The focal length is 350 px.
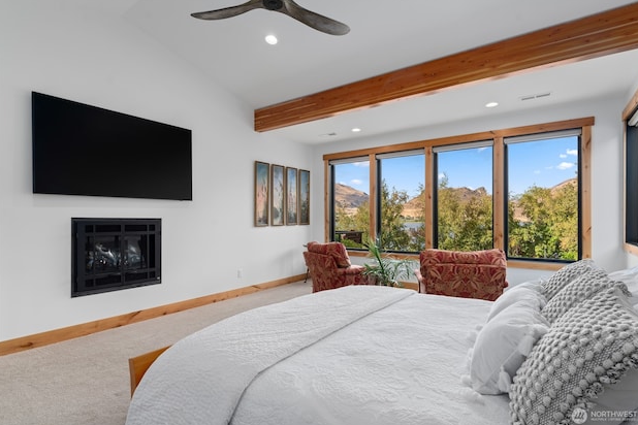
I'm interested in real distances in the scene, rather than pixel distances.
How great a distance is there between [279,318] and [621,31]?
340 centimetres

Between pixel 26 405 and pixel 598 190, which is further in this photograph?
pixel 598 190

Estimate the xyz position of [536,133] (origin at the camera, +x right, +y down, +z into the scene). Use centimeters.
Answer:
(295, -107, 474)

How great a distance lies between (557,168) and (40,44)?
613 cm

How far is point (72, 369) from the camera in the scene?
8.92 ft

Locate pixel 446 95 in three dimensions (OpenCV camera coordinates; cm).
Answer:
(156, -144, 428)

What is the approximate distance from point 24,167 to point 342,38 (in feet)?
10.9

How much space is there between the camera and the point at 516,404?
3.10 ft

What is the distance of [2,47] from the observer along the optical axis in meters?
3.09

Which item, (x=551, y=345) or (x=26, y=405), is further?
(x=26, y=405)

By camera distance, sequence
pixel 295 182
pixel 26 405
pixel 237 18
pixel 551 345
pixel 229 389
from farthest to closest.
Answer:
pixel 295 182
pixel 237 18
pixel 26 405
pixel 229 389
pixel 551 345

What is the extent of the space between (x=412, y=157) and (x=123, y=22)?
4.47 metres

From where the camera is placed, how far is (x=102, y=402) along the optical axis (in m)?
2.22

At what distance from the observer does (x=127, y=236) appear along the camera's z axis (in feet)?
12.9

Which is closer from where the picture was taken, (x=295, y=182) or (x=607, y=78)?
(x=607, y=78)

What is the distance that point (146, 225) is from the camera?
4106 millimetres

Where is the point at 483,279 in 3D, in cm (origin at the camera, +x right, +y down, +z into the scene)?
(157, 63, 331)

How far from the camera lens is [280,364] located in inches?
50.3

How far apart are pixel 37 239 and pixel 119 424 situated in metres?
2.19

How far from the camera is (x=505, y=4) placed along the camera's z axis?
2921 mm

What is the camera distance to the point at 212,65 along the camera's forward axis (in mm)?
4622

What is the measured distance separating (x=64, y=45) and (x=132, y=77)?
27.0 inches

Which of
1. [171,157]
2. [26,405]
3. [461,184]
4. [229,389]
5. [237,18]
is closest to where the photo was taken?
[229,389]
